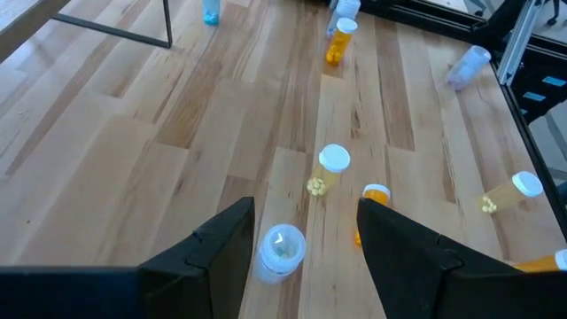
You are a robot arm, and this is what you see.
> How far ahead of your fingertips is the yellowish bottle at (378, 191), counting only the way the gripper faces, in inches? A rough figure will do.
Only counting the approach direction, the yellowish bottle at (378, 191) is forward of the fingertip plane by 7 inches.
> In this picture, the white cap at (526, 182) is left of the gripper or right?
To center on the white cap at (526, 182), the arm must translate right.
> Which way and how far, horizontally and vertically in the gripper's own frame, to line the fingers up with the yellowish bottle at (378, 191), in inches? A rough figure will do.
To center the yellowish bottle at (378, 191) on the tool axis, the gripper moves 3 inches right and 3 inches down.
